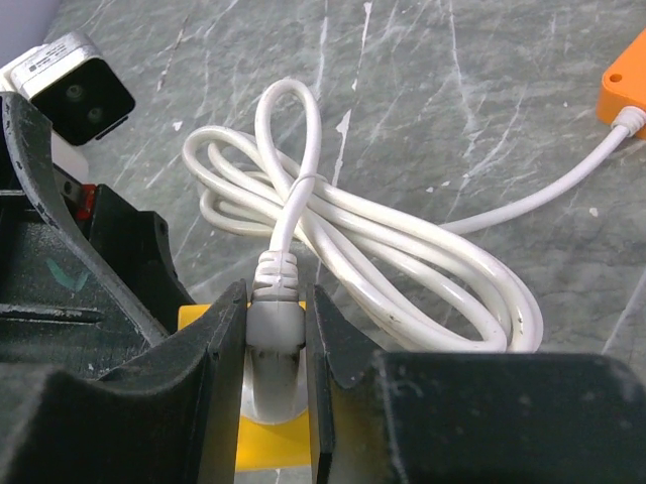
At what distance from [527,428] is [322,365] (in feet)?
0.185

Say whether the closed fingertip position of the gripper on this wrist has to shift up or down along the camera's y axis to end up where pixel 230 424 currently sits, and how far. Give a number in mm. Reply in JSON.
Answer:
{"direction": "down", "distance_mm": 28}

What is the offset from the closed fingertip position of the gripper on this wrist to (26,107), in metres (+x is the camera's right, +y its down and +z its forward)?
(-0.094, -0.067, 0.004)

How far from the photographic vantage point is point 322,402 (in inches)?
3.06

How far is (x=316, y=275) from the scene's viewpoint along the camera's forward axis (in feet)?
0.983

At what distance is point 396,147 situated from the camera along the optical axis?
1.044 feet

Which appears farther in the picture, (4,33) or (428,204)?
(4,33)

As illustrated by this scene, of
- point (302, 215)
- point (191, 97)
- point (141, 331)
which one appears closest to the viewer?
point (141, 331)

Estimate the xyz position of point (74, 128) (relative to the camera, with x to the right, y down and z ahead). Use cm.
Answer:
(-12.7, -5.8, 21.5)

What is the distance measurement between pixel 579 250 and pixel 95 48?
0.274 meters

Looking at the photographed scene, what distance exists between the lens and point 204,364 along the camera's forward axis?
8.1 centimetres

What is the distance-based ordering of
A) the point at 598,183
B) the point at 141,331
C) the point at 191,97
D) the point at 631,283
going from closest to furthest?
the point at 141,331, the point at 631,283, the point at 598,183, the point at 191,97

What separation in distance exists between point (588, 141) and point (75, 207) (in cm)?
29.1

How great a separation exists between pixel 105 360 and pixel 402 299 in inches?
3.96

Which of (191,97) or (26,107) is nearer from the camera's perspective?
(26,107)

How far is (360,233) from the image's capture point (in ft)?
0.572

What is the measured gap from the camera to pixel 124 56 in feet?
1.654

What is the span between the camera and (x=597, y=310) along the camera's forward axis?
9.32 inches

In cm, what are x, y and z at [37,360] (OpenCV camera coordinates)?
(-9.0, 3.8, 13.3)

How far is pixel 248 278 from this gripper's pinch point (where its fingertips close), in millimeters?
181

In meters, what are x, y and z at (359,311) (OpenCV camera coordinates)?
(0.023, 0.044, 0.283)

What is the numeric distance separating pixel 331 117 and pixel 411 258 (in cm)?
21.0

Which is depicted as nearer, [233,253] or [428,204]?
[428,204]

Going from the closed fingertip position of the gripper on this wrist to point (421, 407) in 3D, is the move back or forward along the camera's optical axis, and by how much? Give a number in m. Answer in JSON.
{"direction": "back", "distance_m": 0.115}

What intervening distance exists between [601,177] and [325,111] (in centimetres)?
19.8

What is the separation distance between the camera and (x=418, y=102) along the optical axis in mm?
325

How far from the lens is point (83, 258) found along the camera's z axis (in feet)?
0.455
